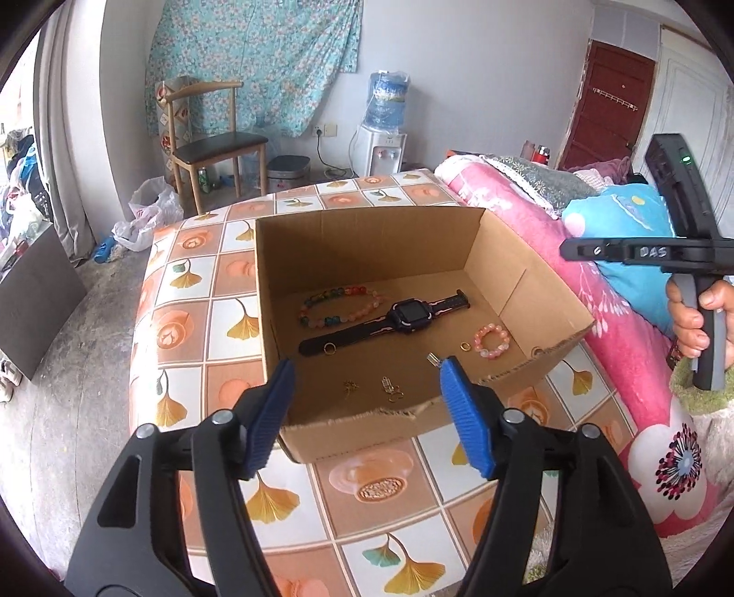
Comparing how far pixel (x=357, y=362) and pixel (x=384, y=531) are from the camera, the farther is pixel (x=357, y=362).
From the lens, pixel (x=151, y=192) is about 1.119 metres away.
From where the picture was taken, pixel (x=397, y=74) is about 1.300 metres away.
